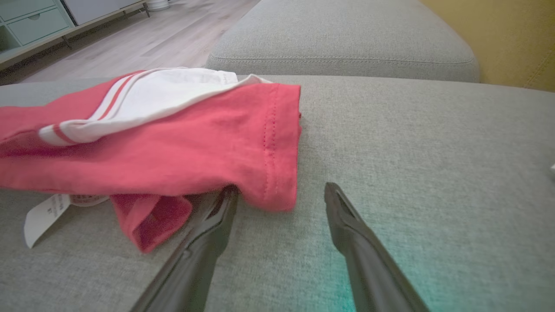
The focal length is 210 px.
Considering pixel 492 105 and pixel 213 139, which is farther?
pixel 492 105

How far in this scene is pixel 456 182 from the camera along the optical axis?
4.96 inches

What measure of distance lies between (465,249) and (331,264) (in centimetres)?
6.6

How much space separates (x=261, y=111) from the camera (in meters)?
0.117

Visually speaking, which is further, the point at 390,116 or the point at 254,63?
the point at 254,63

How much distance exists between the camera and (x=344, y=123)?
0.559ft

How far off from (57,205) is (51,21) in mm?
2377

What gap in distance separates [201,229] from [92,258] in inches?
2.97

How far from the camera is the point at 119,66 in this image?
136.9 cm

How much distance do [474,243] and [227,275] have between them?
0.121 meters

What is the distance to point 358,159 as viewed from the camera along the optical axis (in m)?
0.141

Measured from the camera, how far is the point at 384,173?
13.2cm

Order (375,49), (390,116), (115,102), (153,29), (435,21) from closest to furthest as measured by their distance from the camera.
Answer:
(115,102)
(390,116)
(375,49)
(435,21)
(153,29)

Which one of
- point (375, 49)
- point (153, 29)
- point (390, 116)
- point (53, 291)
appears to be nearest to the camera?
point (53, 291)

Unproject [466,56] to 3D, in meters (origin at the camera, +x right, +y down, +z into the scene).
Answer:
(0.339, -0.210, 0.366)

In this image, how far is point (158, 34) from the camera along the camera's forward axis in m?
1.828

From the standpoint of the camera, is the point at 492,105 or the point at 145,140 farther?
the point at 492,105

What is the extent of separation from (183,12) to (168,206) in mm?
3062

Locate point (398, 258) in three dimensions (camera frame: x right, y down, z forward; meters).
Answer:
(0.056, 0.040, 0.099)

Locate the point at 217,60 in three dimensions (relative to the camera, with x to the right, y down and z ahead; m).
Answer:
(-0.121, -0.228, 0.429)

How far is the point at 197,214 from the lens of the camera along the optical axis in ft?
0.381

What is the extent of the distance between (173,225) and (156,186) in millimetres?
25

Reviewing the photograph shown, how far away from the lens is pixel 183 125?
112mm
